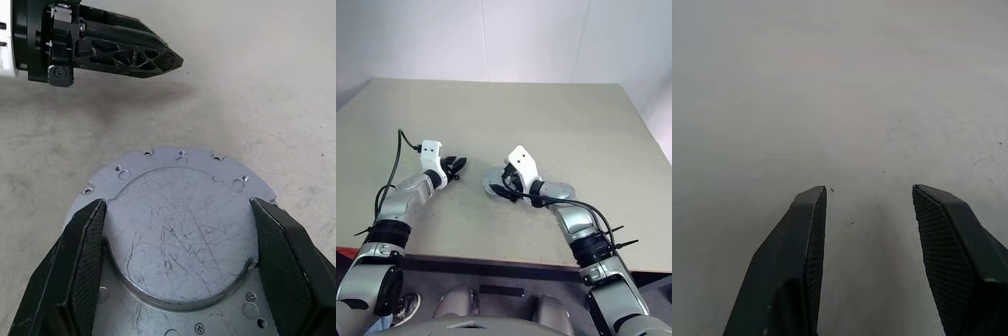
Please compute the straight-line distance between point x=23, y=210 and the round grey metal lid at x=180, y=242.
3.8 in
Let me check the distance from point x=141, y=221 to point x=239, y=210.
1.4 in
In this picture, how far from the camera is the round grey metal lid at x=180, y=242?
3.8 in
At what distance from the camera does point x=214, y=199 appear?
4.3 in
